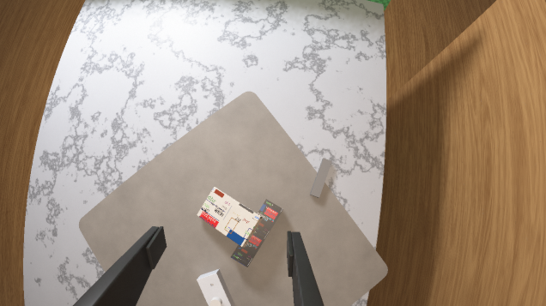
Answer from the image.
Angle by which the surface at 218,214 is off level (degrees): 18
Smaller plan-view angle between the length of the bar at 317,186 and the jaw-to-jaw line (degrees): 70
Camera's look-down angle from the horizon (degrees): 80
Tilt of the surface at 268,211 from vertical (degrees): 90
